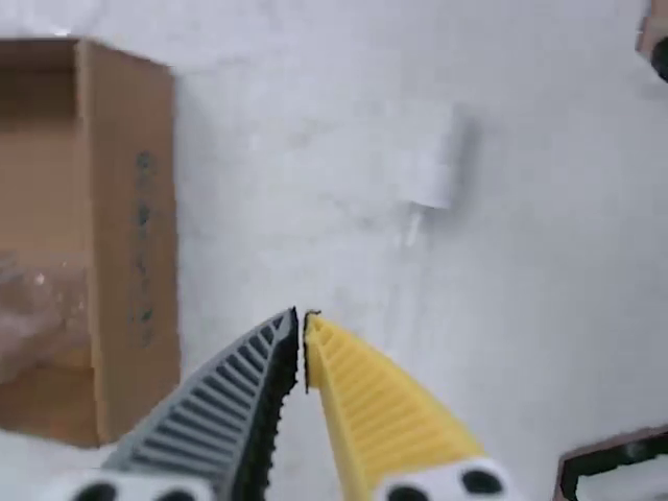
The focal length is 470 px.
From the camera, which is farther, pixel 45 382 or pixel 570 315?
pixel 45 382

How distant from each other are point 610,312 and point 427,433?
0.13m

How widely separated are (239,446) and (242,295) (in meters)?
0.15

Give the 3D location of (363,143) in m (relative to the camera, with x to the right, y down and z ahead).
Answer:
(0.012, -0.047, 0.203)

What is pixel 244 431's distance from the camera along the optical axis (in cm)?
8.8

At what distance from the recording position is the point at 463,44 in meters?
0.19

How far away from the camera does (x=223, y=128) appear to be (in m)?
0.22

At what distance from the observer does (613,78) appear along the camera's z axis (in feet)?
0.57

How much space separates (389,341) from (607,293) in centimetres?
9.0

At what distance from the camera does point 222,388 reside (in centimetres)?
9.9

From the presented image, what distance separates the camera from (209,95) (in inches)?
8.68

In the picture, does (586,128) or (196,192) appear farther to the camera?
(196,192)

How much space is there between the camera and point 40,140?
244 mm

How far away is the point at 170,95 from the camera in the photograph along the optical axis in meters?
0.22

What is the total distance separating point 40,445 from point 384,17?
302 millimetres

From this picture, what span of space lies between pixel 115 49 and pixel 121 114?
2.4 centimetres

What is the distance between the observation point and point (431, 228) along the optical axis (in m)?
0.20

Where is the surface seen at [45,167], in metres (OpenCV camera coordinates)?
(-0.150, -0.044, 0.245)

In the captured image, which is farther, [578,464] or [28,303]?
[28,303]

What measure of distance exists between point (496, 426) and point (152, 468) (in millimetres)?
166

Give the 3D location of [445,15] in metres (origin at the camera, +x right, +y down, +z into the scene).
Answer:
(0.044, -0.094, 0.188)
